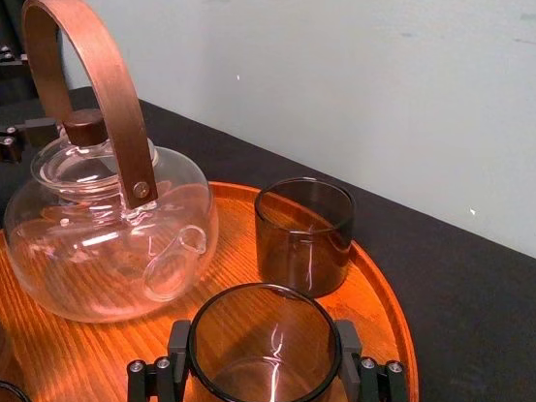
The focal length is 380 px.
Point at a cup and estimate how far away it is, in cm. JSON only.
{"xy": [303, 213], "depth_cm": 28.1}
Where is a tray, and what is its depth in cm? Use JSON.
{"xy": [74, 362], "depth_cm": 23.0}
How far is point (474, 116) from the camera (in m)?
0.298
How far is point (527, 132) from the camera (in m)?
0.276
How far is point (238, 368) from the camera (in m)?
0.195
